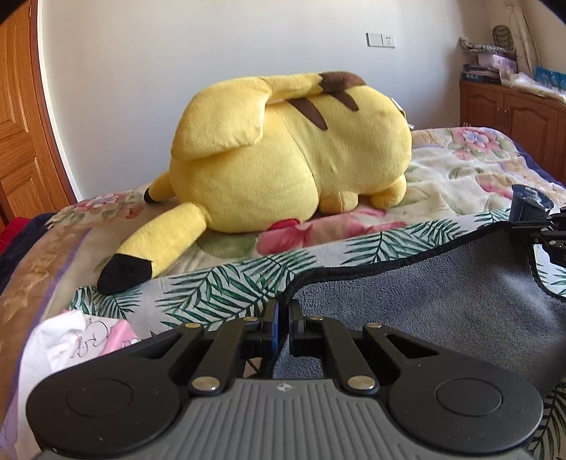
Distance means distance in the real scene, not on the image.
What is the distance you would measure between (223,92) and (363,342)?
0.332 metres

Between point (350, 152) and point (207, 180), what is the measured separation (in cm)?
20.0

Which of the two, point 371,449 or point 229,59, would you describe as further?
point 229,59

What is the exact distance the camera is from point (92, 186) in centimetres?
125.4

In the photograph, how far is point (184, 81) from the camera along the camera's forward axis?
3.469 feet

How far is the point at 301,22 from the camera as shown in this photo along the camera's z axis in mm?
961

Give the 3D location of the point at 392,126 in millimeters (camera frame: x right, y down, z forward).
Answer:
(158, -176, 339)

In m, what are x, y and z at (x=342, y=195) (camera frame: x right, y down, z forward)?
(0.082, -0.073, 0.374)

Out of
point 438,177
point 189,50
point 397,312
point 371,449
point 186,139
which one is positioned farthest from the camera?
point 189,50

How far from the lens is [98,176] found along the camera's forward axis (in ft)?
4.031

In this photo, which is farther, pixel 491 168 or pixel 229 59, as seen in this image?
pixel 229 59

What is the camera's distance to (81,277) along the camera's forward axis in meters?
0.313

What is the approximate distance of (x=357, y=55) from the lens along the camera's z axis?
42.61 inches

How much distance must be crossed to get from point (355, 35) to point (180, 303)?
4.801 feet

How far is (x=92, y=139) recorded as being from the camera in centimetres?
110.3

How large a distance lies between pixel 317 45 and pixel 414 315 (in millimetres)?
1365

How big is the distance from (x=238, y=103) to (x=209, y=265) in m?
0.207

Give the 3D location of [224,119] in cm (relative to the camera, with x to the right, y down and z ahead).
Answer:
(-7.3, -15.0, 28.4)

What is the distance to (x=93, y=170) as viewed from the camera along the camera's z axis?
1204mm

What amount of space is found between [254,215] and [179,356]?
278 millimetres

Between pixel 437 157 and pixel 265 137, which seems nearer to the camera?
pixel 265 137

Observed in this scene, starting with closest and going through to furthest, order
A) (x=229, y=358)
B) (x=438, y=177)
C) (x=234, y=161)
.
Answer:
(x=229, y=358) < (x=234, y=161) < (x=438, y=177)

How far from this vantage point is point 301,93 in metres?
0.337
